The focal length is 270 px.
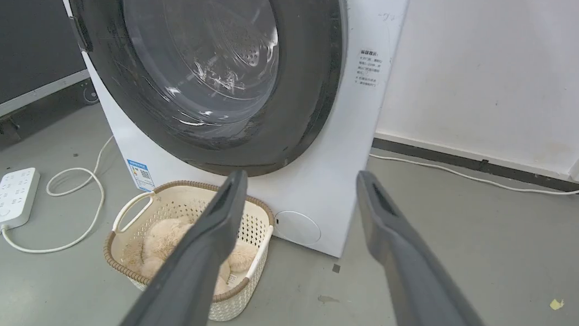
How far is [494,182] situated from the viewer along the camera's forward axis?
2.903ft

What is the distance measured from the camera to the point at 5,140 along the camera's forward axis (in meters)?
1.030

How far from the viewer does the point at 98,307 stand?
555 mm

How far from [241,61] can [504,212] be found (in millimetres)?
866

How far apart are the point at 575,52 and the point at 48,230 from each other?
147.0 centimetres

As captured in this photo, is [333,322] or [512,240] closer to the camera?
[333,322]

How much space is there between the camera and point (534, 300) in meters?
0.584

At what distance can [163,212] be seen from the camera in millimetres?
635

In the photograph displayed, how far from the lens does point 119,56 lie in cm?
49.7

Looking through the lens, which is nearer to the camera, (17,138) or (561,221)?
(561,221)

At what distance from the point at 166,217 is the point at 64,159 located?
0.603m

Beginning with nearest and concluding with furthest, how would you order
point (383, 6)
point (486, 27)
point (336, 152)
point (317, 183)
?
1. point (383, 6)
2. point (336, 152)
3. point (317, 183)
4. point (486, 27)

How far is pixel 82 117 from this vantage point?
117.9cm

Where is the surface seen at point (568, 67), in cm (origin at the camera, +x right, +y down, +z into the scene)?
(75.3, -25.8, 67.9)

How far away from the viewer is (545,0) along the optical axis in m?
0.619

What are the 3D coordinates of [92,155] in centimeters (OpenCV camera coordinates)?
(-71.0, -2.8, 96.5)

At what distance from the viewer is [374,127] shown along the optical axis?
0.407 meters

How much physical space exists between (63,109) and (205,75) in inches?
44.49

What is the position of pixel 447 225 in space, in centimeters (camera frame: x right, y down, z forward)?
(44.9, 17.9, 75.3)

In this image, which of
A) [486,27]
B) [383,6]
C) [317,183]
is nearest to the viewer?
[383,6]

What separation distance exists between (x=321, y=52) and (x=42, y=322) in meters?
0.740

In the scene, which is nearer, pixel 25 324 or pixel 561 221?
pixel 25 324

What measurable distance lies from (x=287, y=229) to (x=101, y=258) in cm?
45.3
